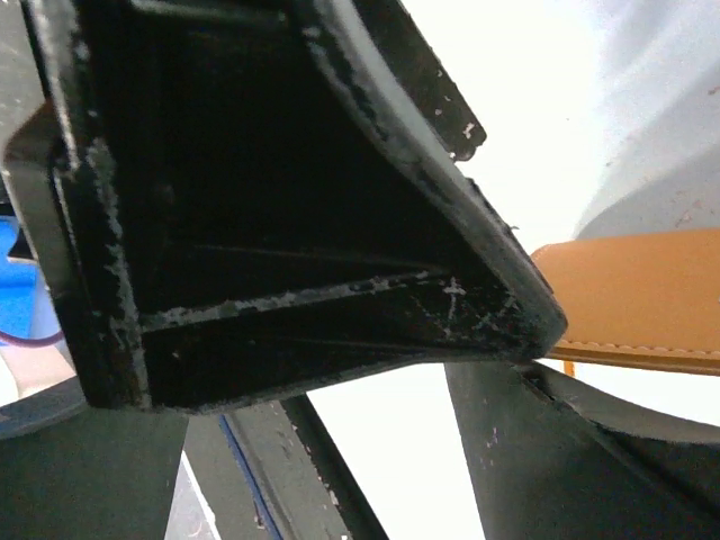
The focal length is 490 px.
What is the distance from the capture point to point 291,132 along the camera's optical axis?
0.060 m

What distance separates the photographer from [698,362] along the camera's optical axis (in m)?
0.101

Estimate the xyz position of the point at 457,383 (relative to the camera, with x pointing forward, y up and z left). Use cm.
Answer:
(13.7, -3.1, -2.7)

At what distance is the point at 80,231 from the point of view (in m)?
0.052

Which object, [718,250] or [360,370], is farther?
[718,250]

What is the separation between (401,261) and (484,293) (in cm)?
1.7

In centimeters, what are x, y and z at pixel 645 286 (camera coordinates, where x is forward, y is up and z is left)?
(13.2, -0.4, -7.4)

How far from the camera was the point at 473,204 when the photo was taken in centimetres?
6.9

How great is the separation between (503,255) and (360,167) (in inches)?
1.11

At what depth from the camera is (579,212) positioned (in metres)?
0.179

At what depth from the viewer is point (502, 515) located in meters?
0.104

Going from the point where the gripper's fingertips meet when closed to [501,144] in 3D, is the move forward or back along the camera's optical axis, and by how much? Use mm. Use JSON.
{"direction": "forward", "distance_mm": 46}

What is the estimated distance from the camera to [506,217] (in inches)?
7.69

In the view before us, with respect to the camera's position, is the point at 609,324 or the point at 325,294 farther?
the point at 609,324

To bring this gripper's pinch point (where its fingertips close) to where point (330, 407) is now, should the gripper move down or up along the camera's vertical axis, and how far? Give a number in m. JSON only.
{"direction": "down", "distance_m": 0.056}

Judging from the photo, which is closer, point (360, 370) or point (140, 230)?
point (140, 230)

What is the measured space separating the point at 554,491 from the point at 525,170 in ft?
0.442

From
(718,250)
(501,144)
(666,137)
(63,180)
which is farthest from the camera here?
(501,144)

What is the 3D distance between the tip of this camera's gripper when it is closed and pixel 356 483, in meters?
0.140

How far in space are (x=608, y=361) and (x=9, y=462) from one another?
11.2 centimetres

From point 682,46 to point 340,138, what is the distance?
15.0 cm

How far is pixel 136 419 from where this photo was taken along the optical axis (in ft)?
0.313

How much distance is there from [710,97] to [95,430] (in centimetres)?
18.6

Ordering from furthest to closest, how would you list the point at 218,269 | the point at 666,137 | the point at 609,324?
the point at 666,137 > the point at 609,324 > the point at 218,269

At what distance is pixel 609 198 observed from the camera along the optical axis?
0.173 m

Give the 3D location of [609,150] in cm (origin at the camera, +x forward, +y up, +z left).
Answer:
(17.2, 4.1, -8.5)

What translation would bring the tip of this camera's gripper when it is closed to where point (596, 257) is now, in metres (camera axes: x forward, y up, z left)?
(0.008, 0.022, -0.086)
